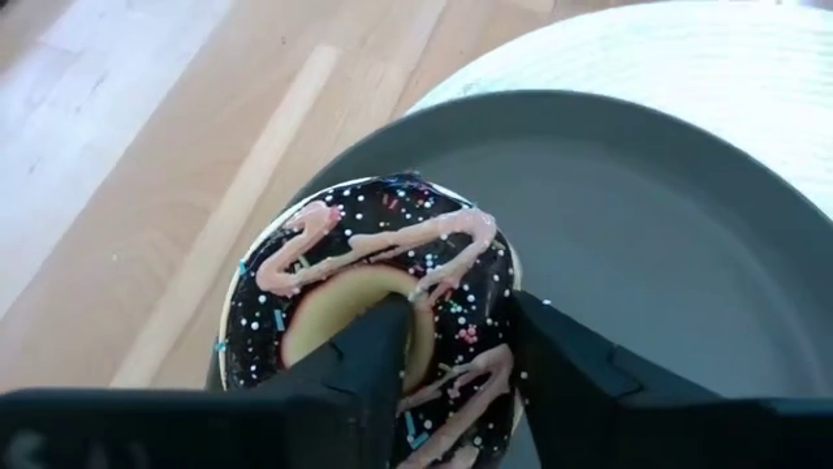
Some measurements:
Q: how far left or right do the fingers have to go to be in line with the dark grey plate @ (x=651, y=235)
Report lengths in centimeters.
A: Right by 7.1 cm
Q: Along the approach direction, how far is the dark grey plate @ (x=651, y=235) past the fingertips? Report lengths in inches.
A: 1.7 in
